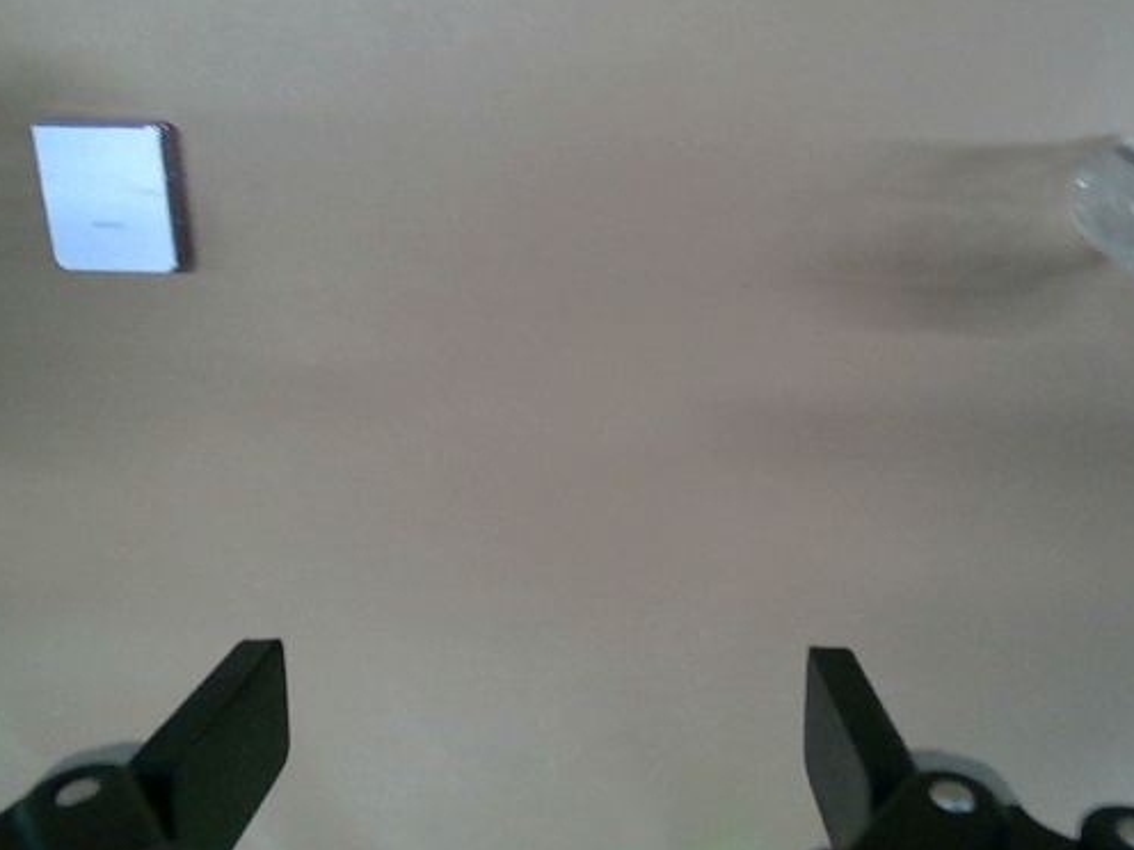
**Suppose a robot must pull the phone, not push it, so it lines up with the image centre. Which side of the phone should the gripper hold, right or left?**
right

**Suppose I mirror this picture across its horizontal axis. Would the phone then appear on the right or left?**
left

